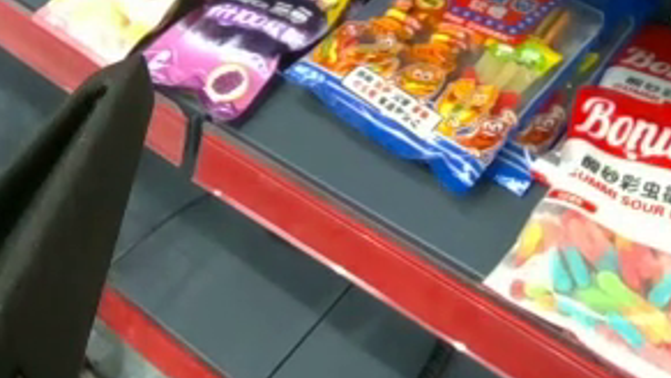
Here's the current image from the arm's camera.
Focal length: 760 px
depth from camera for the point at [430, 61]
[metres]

0.516 metres

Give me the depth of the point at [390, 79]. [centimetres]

50.8 centimetres

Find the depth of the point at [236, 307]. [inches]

36.0 inches

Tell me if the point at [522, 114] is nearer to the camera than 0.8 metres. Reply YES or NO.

YES

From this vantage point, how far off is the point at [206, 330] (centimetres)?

90.0 centimetres

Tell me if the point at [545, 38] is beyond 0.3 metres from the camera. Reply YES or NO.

YES

